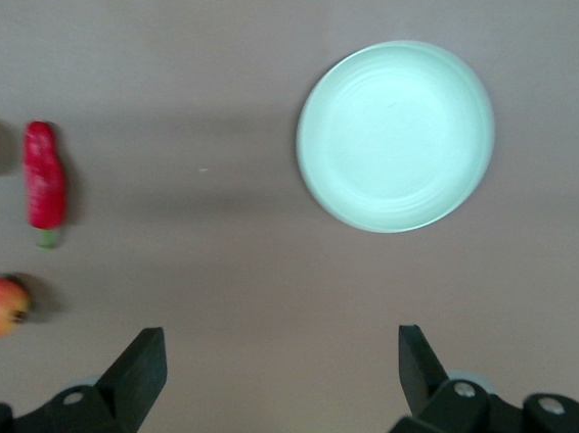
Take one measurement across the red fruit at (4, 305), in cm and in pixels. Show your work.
True size ≈ 7.4 cm
Endpoints: (4, 278), (4, 334)
Size in the image = 334 - 278 = 56 px
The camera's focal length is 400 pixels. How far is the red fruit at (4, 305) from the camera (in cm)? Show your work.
Depth = focal length * true size / size in the image = 400 * 7.4 / 56 = 52.9 cm
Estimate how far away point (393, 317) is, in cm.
55.1
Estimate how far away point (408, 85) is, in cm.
47.0
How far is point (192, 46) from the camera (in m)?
0.473
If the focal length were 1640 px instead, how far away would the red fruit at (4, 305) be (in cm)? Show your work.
Depth = focal length * true size / size in the image = 1640 * 7.4 / 56 = 216.7 cm
